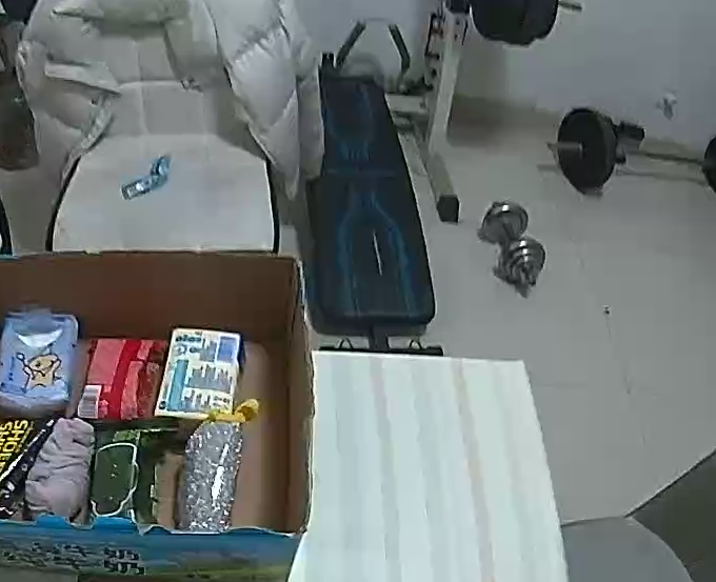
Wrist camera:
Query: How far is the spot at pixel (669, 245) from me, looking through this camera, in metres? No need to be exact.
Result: 2.13m
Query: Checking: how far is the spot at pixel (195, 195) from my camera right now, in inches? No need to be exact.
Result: 49in
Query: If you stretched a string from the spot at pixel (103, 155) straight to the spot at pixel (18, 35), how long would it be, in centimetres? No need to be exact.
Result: 73cm
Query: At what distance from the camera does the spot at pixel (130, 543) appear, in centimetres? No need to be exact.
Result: 38cm
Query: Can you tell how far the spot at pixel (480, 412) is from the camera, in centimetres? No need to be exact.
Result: 62cm
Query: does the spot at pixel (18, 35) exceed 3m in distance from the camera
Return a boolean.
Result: false
